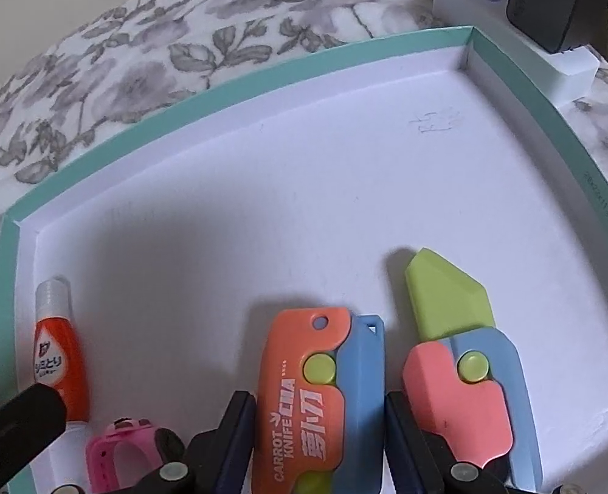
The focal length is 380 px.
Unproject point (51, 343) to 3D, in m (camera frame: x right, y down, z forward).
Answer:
(-0.119, 0.040, 0.142)

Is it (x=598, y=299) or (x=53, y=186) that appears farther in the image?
(x=53, y=186)

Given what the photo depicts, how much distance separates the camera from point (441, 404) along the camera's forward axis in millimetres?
104

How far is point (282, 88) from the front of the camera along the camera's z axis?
0.594 feet

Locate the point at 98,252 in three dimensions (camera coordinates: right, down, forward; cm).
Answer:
(-10.9, 0.0, 17.8)

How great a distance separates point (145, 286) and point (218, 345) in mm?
49

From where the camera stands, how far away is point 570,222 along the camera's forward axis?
0.14m

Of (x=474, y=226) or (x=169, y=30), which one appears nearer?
(x=474, y=226)

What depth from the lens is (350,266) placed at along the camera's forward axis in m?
0.15

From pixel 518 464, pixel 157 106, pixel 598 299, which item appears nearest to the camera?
pixel 518 464

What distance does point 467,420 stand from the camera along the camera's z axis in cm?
10.0

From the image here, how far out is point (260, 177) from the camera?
0.18m

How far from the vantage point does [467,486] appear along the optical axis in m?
0.06

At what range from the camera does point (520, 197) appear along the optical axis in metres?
0.15

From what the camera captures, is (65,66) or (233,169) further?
(65,66)

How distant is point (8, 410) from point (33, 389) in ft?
0.04

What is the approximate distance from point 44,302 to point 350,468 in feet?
0.53

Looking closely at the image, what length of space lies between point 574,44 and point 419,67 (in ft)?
0.32

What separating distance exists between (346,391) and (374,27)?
0.23m

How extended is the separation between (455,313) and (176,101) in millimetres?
201

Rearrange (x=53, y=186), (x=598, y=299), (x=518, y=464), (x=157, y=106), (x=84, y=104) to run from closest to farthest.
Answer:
(x=518, y=464) < (x=598, y=299) < (x=53, y=186) < (x=157, y=106) < (x=84, y=104)

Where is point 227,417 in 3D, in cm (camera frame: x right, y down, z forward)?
(-2.3, 4.8, 9.8)

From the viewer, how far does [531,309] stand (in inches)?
5.11
